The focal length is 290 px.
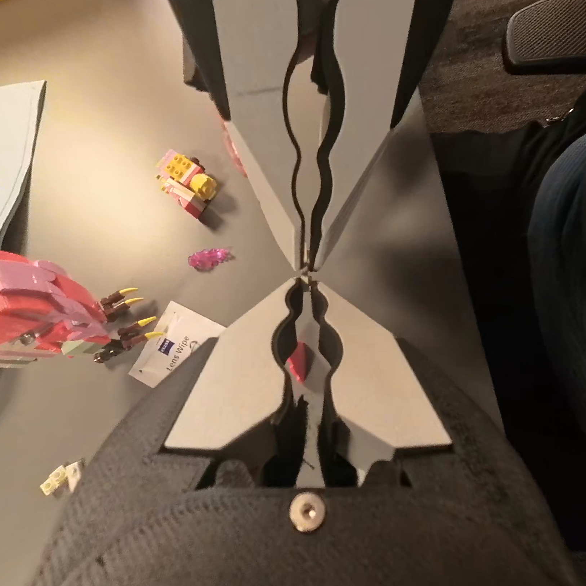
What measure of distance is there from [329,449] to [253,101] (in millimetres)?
171

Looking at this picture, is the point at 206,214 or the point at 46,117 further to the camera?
the point at 46,117

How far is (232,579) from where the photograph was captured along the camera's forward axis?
0.040m

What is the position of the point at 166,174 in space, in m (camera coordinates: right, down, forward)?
(-0.086, -0.081, 0.215)

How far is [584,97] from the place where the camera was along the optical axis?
0.268 meters

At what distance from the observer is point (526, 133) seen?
275 mm

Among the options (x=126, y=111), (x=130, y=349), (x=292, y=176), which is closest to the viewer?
(x=292, y=176)

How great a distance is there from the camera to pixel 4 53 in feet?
1.002

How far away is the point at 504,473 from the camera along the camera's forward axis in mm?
54

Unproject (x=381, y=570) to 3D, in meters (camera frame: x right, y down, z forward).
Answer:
(0.013, 0.042, 0.040)

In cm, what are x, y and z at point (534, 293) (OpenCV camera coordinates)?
(18.5, 0.1, 21.1)

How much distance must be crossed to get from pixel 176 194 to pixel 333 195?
0.134 m

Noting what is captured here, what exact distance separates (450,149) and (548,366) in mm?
213

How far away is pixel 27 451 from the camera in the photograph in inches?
7.75

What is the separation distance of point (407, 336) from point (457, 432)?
11.5 cm

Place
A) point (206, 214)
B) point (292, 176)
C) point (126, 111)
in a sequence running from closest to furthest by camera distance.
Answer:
point (292, 176) → point (206, 214) → point (126, 111)

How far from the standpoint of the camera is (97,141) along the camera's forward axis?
258mm

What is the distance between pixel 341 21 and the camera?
97mm

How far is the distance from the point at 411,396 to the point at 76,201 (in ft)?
0.921

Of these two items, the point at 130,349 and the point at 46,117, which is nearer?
the point at 130,349

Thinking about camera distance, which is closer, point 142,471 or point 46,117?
point 142,471

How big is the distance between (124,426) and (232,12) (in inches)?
4.71

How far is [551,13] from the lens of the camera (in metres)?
0.291
